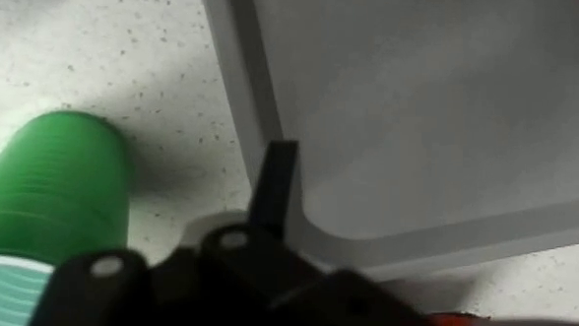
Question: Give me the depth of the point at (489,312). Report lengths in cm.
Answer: Approximately 45.5 cm.

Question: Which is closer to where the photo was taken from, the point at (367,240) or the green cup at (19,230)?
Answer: The green cup at (19,230).

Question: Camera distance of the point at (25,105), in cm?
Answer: Approximately 35.2 cm.

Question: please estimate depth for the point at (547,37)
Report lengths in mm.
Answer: Approximately 340 mm.

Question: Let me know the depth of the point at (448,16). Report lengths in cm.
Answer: Approximately 33.1 cm.

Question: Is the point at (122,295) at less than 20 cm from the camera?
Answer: Yes.

